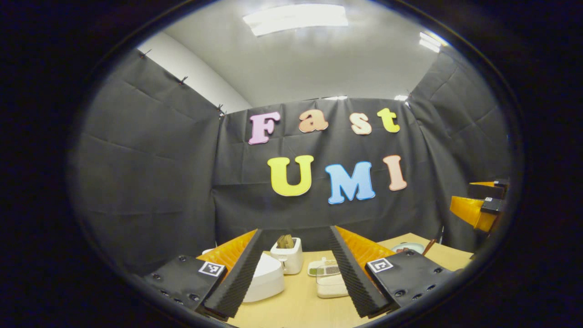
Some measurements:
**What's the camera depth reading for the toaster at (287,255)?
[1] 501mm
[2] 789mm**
1

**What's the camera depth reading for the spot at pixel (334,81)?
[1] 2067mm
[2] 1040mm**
1

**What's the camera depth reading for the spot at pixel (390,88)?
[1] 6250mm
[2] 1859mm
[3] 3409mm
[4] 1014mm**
2

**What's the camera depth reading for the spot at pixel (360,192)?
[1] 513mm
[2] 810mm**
2

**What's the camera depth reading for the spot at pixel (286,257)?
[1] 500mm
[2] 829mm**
1

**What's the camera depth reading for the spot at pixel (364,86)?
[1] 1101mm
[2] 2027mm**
2

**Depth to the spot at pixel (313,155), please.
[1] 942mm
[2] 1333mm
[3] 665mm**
1

